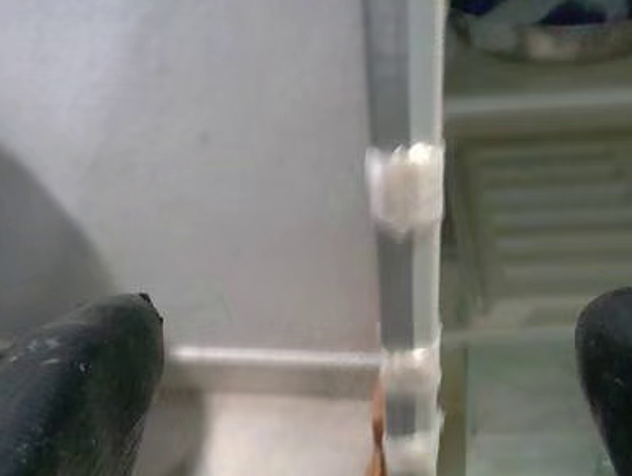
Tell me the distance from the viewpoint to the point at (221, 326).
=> Close to 0.997 metres.
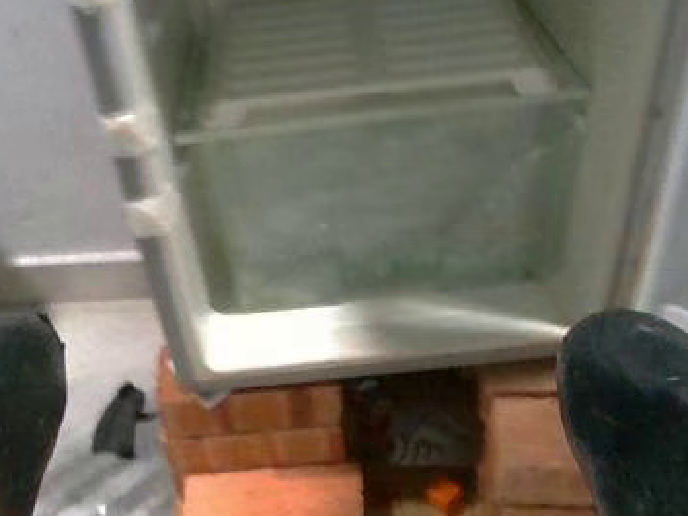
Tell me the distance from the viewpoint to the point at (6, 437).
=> Close to 0.078 metres.
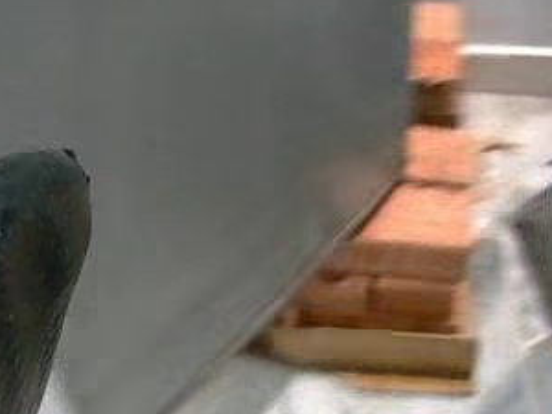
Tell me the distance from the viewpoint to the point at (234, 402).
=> Close to 0.901 metres.
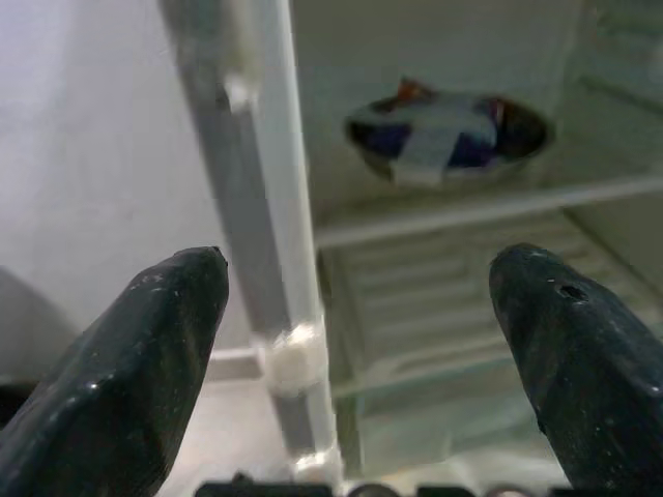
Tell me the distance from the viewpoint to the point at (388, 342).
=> Close to 0.418 metres.
